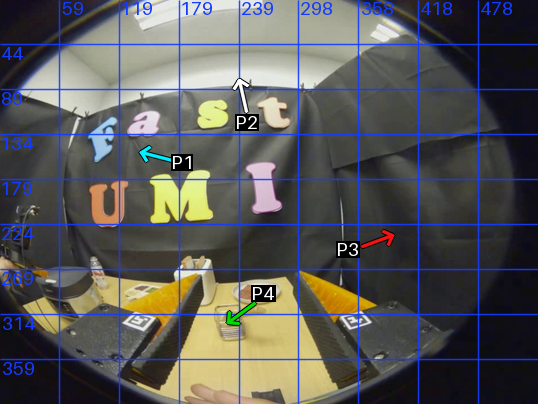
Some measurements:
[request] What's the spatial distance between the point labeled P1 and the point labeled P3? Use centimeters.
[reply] 144.5cm.
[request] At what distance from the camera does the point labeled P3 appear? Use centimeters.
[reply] 68.3cm.
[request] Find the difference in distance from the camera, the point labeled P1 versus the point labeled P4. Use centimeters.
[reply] 48.5cm.
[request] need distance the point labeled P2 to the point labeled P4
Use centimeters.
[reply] 167.5cm.
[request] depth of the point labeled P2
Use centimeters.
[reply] 113.8cm.
